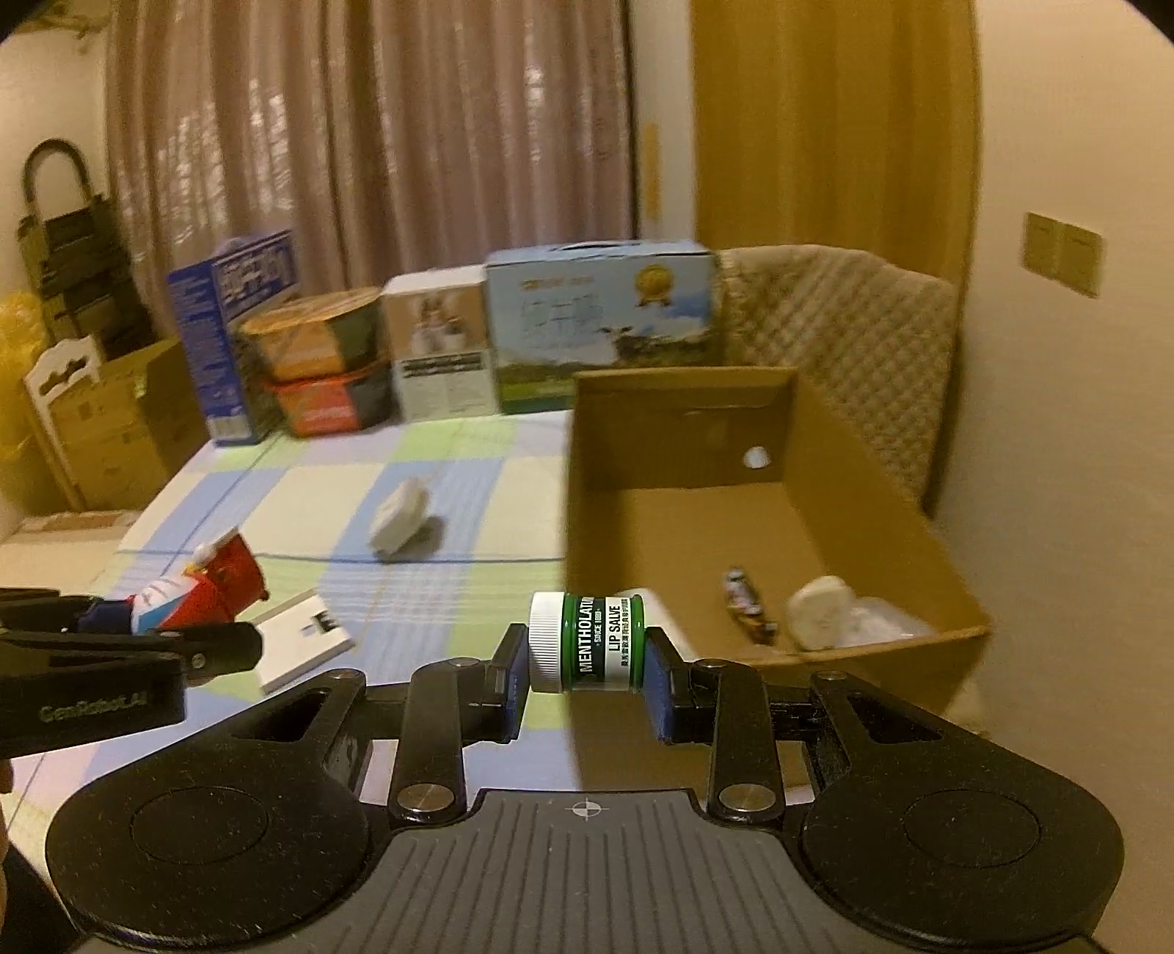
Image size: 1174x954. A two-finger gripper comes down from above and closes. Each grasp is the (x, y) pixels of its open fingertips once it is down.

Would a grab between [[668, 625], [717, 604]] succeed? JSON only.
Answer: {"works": false, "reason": "finger_hits_object"}

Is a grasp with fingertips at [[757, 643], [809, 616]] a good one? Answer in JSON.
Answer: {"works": false, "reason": "blocked"}

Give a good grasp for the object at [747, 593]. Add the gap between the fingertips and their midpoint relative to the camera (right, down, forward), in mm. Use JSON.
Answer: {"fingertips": [[720, 628], [767, 608]], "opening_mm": 44, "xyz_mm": [119, 83, 396]}

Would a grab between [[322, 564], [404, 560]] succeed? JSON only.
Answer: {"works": false, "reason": "misses"}

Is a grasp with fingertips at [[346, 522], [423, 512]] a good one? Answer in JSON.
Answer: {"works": false, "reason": "finger_hits_object"}

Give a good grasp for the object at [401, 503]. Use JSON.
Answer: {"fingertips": [[360, 529], [445, 516]]}

